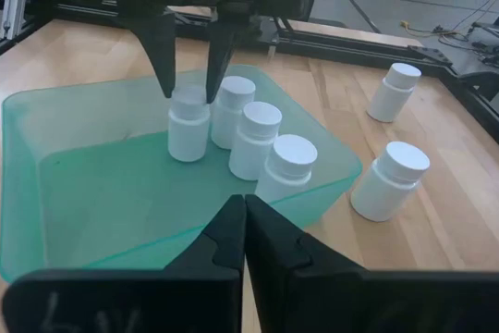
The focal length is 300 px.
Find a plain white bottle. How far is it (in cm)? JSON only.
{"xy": [388, 181], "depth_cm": 25.8}
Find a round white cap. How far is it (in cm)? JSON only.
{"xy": [403, 75], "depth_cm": 37.6}
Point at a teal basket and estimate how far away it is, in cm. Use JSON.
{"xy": [109, 206], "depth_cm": 26.5}
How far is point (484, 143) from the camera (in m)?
0.409
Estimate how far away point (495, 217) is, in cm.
31.1
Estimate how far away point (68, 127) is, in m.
0.294
